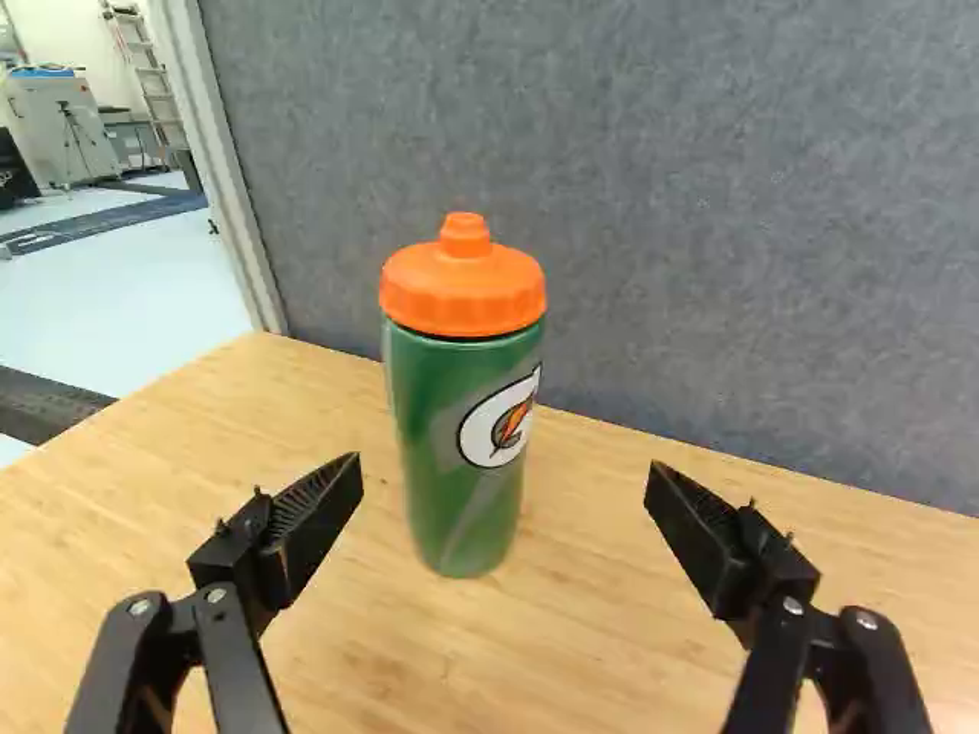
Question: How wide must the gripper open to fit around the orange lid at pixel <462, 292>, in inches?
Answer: Probably around 2.5 in.

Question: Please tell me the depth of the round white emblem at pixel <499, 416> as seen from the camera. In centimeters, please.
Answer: The depth is 16.4 cm.

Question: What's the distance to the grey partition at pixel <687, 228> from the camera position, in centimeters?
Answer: Looks like 28.8 cm.

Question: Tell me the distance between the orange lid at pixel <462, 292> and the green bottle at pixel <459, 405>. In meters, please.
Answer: ~0.048 m

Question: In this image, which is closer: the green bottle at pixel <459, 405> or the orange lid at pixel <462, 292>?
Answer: The orange lid, by the look of it.

